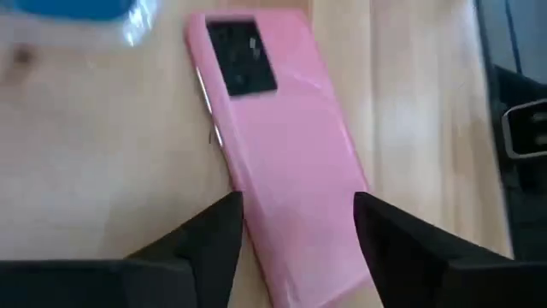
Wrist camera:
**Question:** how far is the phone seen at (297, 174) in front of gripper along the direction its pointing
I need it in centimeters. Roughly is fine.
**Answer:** The phone seen at (297, 174) is 2 cm ahead.

